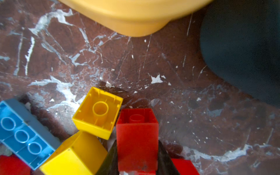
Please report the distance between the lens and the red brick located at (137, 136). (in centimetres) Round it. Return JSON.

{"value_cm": 7}

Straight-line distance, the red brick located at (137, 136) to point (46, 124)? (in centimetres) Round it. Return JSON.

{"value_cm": 10}

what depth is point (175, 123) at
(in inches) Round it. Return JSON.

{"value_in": 4}

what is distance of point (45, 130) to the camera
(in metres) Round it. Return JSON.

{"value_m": 0.10}

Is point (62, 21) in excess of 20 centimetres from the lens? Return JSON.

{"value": false}

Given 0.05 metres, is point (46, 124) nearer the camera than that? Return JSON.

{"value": false}

